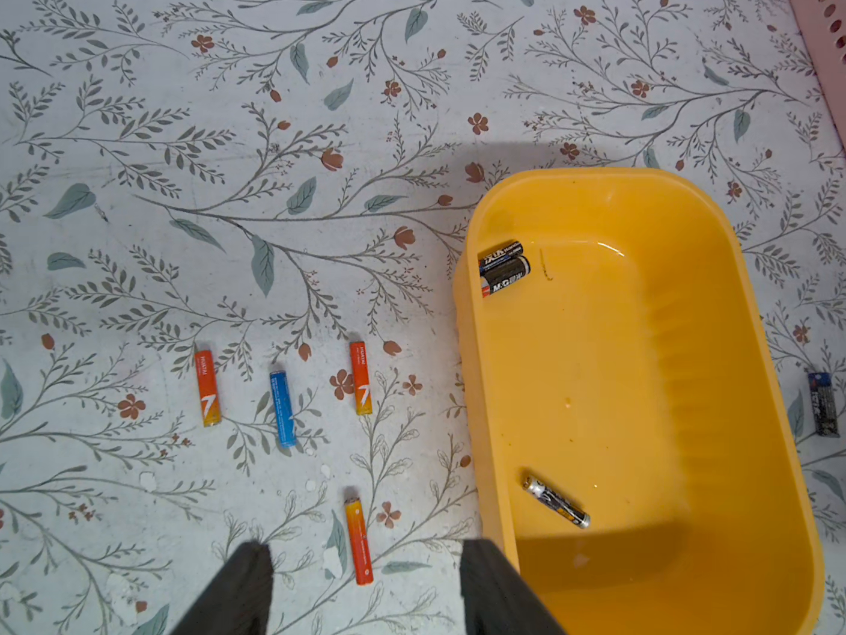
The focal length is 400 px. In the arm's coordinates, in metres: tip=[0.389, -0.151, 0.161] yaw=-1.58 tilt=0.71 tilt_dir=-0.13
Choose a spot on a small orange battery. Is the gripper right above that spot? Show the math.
Small orange battery: at (358, 536)
Spot straight below the gripper: (351, 485)
Offset right in the picture ≈ 0.003 m
Offset up in the picture ≈ -0.024 m
Picture right, in the arm's axes = (cos(yaw), sin(yaw)) = (cos(-1.58), sin(-1.58)) = (-0.009, -1.000)
Picture up, in the arm's axes = (-sin(yaw), cos(yaw)) = (1.000, -0.009)
Move = offset right × picture right + offset up × picture up = 0.003 × (-0.009, -1.000) + (-0.024) × (1.000, -0.009) = (-0.024, -0.003) m
New position = tip + move = (0.389, -0.151) + (-0.024, -0.003) = (0.365, -0.154) m
Distance to move = √((-0.024)² + (-0.003)²) = 0.024 m
Lined up (within 0.02 m)? 0.024 ≥ 0.02, so no
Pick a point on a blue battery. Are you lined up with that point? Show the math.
Blue battery: at (286, 428)
Spot straight below the gripper: (351, 485)
Offset right in the picture ≈ -0.039 m
Offset up in the picture ≈ 0.032 m
Picture right, in the arm's axes = (cos(yaw), sin(yaw)) = (cos(-1.58), sin(-1.58)) = (-0.009, -1.000)
Picture up, in the arm's axes = (-sin(yaw), cos(yaw)) = (1.000, -0.009)
Move = offset right × picture right + offset up × picture up = -0.039 × (-0.009, -1.000) + 0.032 × (1.000, -0.009) = (0.032, 0.039) m
New position = tip + move = (0.389, -0.151) + (0.032, 0.039) = (0.421, -0.112) m
Distance to move = √(0.032² + 0.039²) = 0.050 m
Lined up (within 0.02 m)? 0.050 ≥ 0.02, so no
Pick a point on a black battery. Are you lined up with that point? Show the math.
Black battery: at (510, 270)
Spot straight below the gripper: (351, 485)
Offset right in the picture ≈ 0.103 m
Offset up in the picture ≈ 0.127 m
Picture right, in the arm's axes = (cos(yaw), sin(yaw)) = (cos(-1.58), sin(-1.58)) = (-0.009, -1.000)
Picture up, in the arm's axes = (-sin(yaw), cos(yaw)) = (1.000, -0.009)
Move = offset right × picture right + offset up × picture up = 0.103 × (-0.009, -1.000) + 0.127 × (1.000, -0.009) = (0.126, -0.104) m
New position = tip + move = (0.389, -0.151) + (0.126, -0.104) = (0.515, -0.255) m
Distance to move = √(0.126² + (-0.104)²) = 0.163 m
Lined up (within 0.02 m)? 0.163 ≥ 0.02, so no
